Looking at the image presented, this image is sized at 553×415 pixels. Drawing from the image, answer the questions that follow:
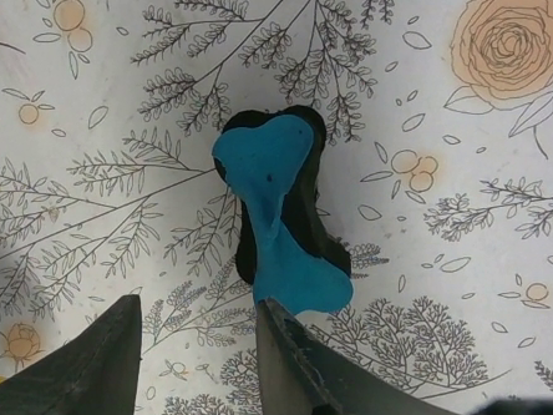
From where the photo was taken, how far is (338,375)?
90mm

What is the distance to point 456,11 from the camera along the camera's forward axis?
7.63 inches

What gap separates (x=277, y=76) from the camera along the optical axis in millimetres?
201

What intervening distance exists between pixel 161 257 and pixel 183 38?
87 mm

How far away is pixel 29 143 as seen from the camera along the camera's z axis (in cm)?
21.1

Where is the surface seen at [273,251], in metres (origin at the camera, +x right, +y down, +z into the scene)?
(-0.002, 0.015, 0.189)

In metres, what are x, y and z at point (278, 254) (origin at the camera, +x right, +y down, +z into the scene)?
(0.000, 0.017, 0.189)

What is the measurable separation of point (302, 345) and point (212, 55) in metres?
0.129

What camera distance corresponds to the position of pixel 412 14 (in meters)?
0.194

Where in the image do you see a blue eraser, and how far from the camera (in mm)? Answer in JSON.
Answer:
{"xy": [272, 202], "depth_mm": 189}

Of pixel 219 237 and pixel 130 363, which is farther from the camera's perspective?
pixel 219 237

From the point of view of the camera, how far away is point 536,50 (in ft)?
0.643

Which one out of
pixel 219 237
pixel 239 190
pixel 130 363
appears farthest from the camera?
pixel 219 237

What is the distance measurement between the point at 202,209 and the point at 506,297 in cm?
12.2

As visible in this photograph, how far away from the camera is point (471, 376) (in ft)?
0.748

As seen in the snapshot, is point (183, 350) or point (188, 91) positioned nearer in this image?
point (188, 91)

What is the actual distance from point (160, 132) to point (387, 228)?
0.312ft

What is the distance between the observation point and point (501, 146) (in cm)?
20.4
